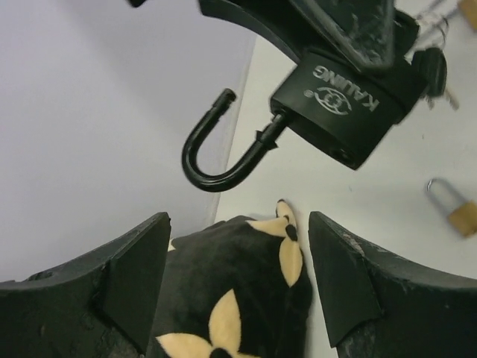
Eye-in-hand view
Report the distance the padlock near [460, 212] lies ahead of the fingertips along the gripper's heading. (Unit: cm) approximately 8.0 centimeters
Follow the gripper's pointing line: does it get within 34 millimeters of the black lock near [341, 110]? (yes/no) no
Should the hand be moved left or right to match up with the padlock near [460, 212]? right
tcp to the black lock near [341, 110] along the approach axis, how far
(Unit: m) approximately 0.019 meters
